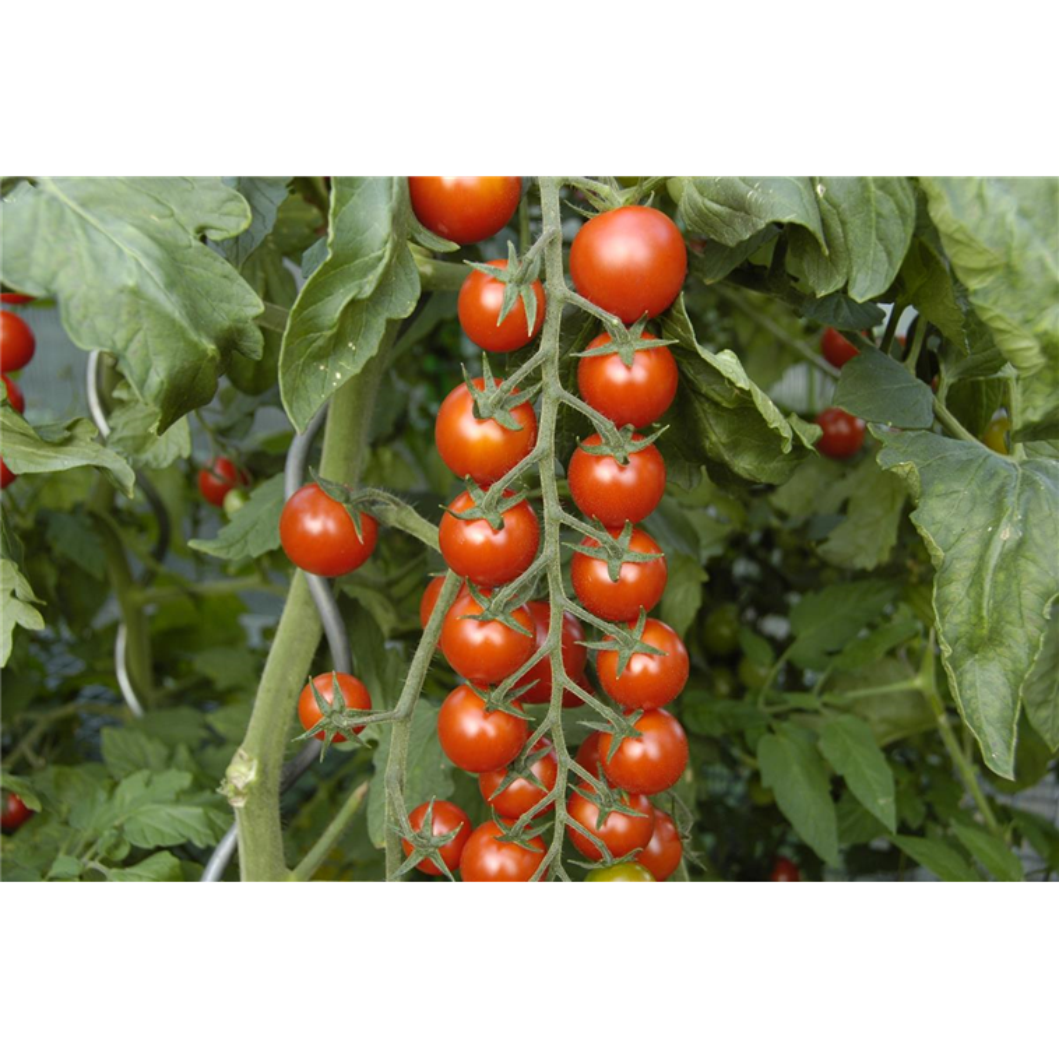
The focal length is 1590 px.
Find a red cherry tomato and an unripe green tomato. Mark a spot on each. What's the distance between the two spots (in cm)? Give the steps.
Red cherry tomato: pixel (464, 204), depth ≈ 43.9 cm
Unripe green tomato: pixel (621, 874), depth ≈ 46.4 cm
Offset across the image ≈ 19.5 cm
Depth offset = 46.4 − 43.9 = 2.5 cm
Distance = √(offset across the image² + depth offset²) = √(19.5² + 2.5²) = 19.7 cm
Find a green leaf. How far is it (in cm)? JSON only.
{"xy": [349, 294], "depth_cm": 40.8}
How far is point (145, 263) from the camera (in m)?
0.41
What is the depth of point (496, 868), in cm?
45.1
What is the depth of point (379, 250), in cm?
41.0
